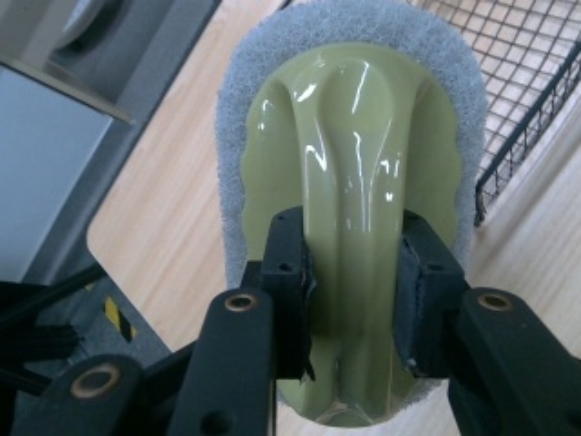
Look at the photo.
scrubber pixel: x=353, y=171
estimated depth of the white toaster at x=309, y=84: not in view
